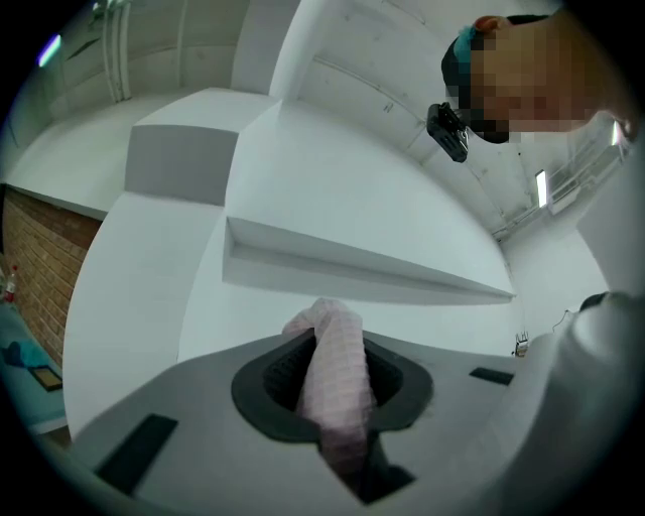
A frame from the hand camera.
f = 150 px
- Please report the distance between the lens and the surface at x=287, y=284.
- 21.1 in
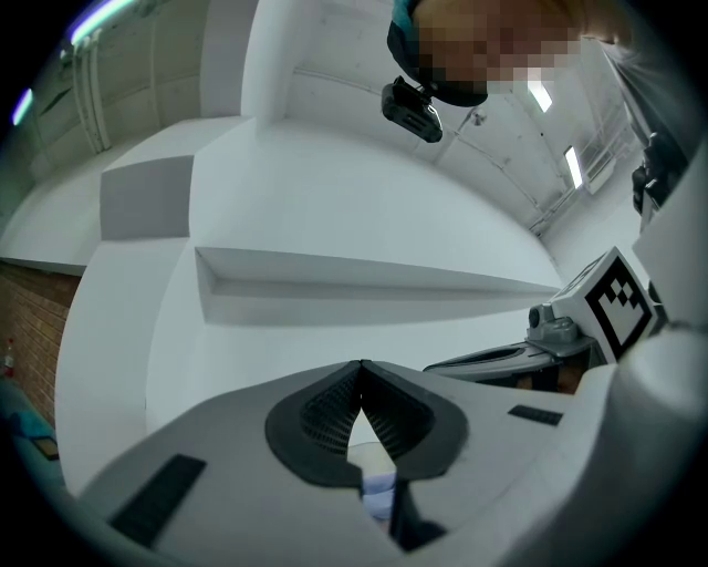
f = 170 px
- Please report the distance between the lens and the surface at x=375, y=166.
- 34.6 in
